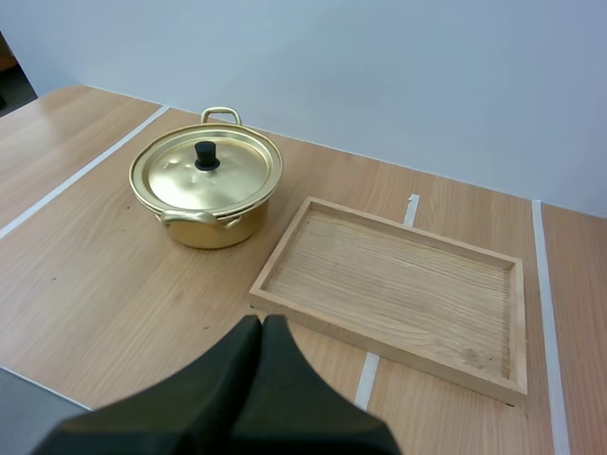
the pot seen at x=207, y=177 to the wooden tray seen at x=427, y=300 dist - 261 mm.
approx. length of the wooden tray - 256 mm.
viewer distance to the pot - 380 mm.
